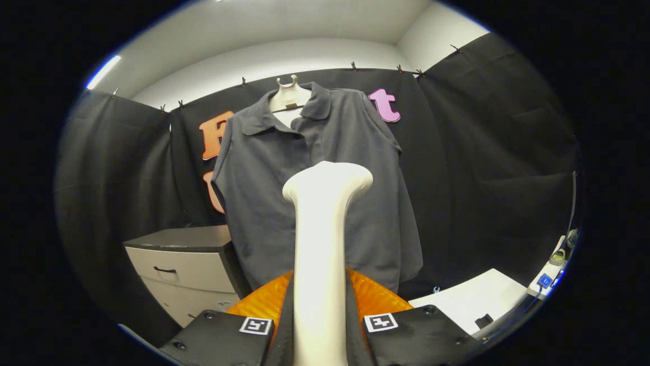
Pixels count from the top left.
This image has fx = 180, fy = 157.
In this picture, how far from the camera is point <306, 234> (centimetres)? 12.0 cm, roughly.
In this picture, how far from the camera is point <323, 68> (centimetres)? 110.3 cm, roughly.
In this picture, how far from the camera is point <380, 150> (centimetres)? 38.4 cm, roughly.
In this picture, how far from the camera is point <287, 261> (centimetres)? 37.8 cm, roughly.
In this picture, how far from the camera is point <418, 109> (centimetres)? 102.5 cm, roughly.
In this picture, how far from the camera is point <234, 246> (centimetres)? 37.6 cm, roughly.
